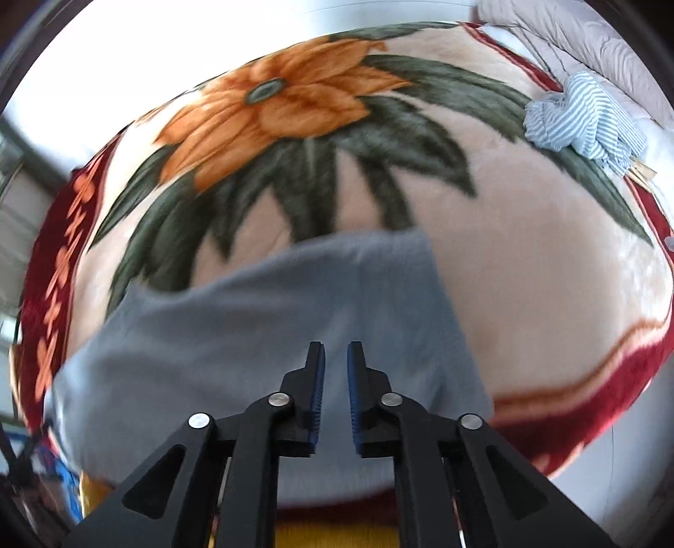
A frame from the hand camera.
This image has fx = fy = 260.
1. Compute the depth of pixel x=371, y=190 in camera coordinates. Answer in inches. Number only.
8.1
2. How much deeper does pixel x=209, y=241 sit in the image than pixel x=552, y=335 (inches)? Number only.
3.0
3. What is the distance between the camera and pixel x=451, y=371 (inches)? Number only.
5.5
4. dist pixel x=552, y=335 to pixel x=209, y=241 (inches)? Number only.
12.3
